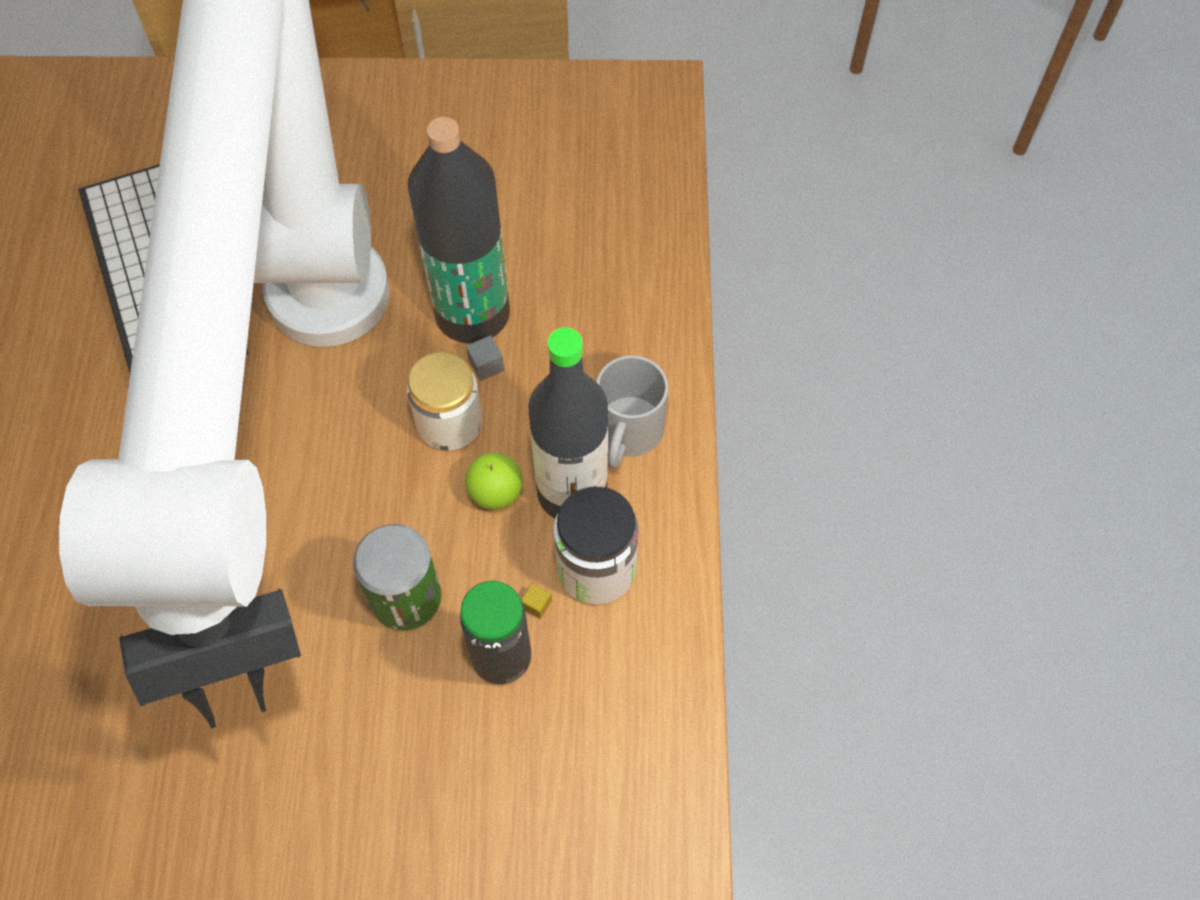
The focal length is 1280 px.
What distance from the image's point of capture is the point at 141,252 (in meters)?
1.50

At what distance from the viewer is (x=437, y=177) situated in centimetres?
123.7

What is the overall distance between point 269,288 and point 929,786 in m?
1.27

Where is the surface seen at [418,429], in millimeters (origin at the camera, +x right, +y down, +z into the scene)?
(-197, -22, 1388)

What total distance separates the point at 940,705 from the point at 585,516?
1.07m

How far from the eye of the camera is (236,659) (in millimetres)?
1040

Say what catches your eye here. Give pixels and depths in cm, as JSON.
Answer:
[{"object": "jar", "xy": [596, 545], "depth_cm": 121.8}, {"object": "block", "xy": [536, 600], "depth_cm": 129.9}]

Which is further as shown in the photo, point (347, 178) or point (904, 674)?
point (904, 674)

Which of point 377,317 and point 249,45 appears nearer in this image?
point 249,45

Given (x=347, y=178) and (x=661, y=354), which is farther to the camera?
(x=347, y=178)

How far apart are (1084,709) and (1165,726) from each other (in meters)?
0.13

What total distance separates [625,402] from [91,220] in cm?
68.2

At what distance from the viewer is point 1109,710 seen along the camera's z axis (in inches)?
81.35

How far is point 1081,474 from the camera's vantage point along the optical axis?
7.416 feet

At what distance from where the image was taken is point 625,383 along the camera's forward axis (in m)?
1.40

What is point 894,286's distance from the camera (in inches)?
96.22

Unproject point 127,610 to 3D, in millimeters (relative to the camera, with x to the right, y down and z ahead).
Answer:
(-487, 165, 1319)

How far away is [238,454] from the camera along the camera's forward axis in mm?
1402
